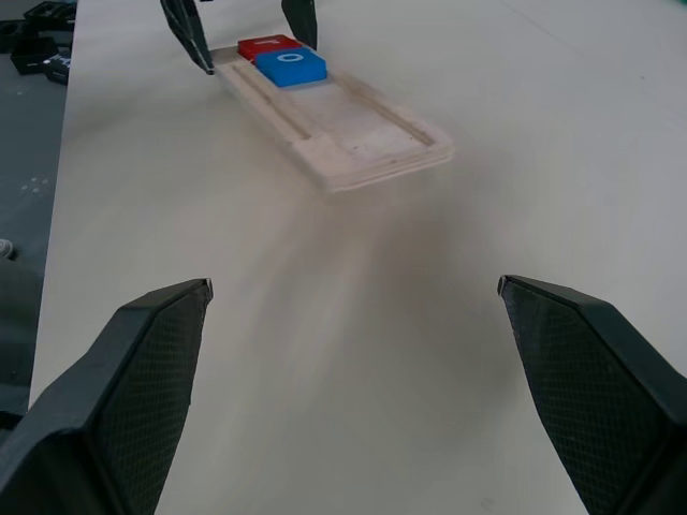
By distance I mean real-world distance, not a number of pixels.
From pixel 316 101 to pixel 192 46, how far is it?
0.317 ft

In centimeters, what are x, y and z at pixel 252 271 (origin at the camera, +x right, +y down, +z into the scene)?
(-4.0, 0.7, 20.3)

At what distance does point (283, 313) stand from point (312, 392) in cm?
4.1

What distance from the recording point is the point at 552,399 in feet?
0.260

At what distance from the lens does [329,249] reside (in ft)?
0.686

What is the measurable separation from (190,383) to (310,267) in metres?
0.119

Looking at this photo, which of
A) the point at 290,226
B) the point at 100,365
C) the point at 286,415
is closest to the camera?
the point at 100,365

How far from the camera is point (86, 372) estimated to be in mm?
60

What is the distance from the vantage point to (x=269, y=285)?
197 mm

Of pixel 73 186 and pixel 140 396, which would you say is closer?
pixel 140 396

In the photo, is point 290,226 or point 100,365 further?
point 290,226

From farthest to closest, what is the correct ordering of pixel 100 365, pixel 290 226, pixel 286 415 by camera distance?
pixel 290 226, pixel 286 415, pixel 100 365

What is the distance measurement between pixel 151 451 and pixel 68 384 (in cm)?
1.8

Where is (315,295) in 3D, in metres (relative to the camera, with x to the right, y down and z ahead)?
(-0.010, 0.017, 0.192)

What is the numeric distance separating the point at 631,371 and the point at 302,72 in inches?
9.96

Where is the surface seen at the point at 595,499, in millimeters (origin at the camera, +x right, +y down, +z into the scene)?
(41, 39, 67)

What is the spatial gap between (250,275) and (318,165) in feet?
0.199

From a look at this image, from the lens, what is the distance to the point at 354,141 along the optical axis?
0.697ft

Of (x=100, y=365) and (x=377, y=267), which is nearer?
(x=100, y=365)

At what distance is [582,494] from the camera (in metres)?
0.070

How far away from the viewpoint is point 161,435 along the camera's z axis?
0.072m

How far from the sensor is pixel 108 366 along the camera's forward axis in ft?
0.199

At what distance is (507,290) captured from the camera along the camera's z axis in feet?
0.333
